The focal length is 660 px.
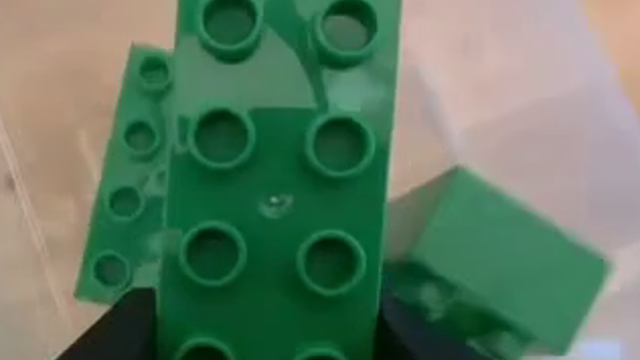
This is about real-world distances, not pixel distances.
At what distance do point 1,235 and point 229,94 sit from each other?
10.7 centimetres

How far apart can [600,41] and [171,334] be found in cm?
18.2

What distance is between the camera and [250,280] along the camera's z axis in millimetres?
91

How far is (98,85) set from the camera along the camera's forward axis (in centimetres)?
18.2

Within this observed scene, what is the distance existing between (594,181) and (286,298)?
0.482ft

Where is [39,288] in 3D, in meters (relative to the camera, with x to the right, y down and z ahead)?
(-0.075, 0.029, 0.165)

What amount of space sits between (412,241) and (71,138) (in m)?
0.098

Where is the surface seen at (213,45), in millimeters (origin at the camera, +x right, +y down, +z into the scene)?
(-15, -19, 90)

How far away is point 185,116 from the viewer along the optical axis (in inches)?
3.63

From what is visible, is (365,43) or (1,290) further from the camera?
(1,290)

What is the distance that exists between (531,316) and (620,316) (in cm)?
7.3

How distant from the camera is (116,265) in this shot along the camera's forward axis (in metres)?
0.159

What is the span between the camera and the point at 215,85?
92 mm

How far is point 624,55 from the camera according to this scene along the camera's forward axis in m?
0.223

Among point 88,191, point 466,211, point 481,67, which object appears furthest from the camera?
point 481,67

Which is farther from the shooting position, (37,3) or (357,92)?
(37,3)

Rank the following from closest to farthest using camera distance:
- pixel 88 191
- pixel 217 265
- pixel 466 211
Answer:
pixel 217 265 < pixel 466 211 < pixel 88 191

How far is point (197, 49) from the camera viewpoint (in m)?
0.093

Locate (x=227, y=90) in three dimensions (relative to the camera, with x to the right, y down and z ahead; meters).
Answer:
(-0.013, -0.013, 0.092)

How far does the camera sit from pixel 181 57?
9.3cm

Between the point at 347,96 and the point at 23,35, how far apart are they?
0.128 meters

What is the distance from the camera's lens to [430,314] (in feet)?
0.481

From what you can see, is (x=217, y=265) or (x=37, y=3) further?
(x=37, y=3)
